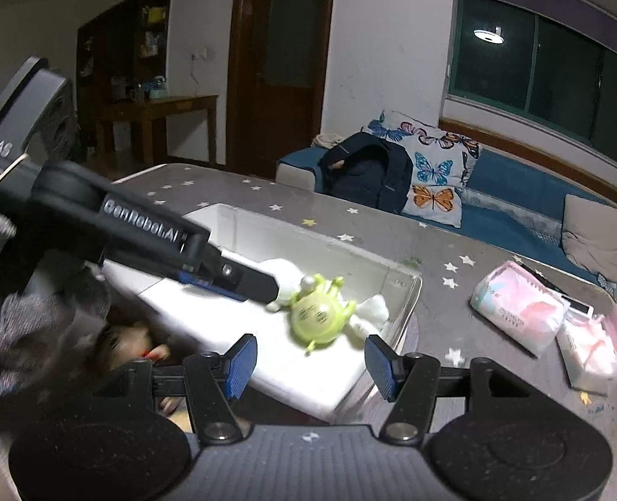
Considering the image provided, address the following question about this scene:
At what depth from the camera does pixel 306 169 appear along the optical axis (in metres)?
1.360

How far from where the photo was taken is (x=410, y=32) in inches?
60.89

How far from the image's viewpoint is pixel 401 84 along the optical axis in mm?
1748

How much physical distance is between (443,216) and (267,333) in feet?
4.466

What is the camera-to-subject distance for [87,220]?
9.6 cm

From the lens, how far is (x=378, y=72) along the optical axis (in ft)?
5.808

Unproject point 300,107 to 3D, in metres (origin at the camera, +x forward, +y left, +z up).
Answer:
(2.294, 0.067, 1.150)

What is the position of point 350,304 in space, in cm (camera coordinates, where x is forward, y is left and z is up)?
(29.3, -4.1, -5.2)

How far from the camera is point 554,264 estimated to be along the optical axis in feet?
3.934

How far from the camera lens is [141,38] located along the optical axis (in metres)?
2.539

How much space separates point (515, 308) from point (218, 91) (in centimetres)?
271.6

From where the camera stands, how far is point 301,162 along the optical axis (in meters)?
1.401

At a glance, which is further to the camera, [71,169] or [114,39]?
[114,39]

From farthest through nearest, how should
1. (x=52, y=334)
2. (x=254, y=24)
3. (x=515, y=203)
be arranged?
(x=254, y=24) → (x=515, y=203) → (x=52, y=334)

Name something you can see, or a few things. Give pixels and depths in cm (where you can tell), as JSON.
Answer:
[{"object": "grey fuzzy sleeve", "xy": [28, 323]}, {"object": "rabbit", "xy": [286, 275]}, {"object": "box", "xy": [410, 277], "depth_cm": 30.6}, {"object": "blue sofa", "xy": [502, 178], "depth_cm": 155.1}, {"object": "green alien toy", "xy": [319, 317], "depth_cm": 28.1}, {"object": "dark backpack", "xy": [369, 173], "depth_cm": 134.8}]

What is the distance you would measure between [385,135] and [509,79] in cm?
143.7

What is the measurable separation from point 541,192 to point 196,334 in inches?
78.30

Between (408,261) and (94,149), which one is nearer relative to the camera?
(408,261)
